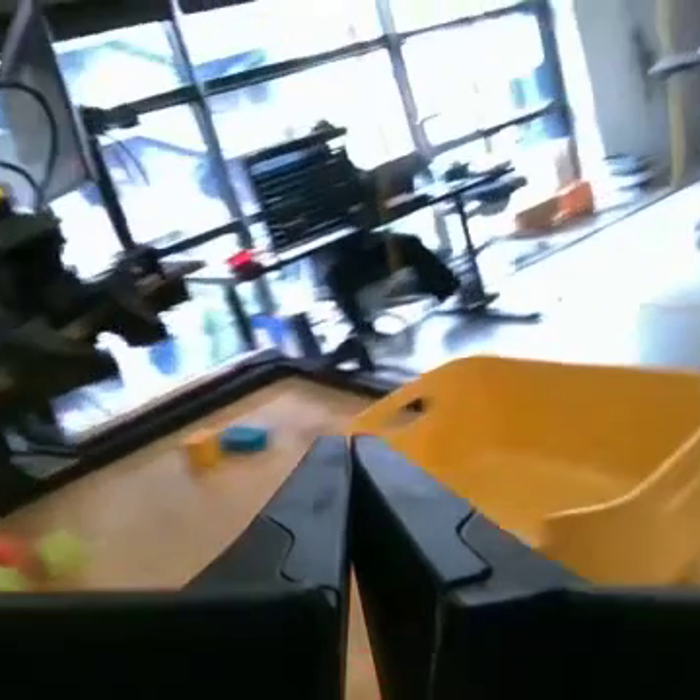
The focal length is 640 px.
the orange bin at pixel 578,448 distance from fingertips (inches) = 14.0
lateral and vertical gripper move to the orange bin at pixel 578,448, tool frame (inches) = right by 6.9, down by 5.9
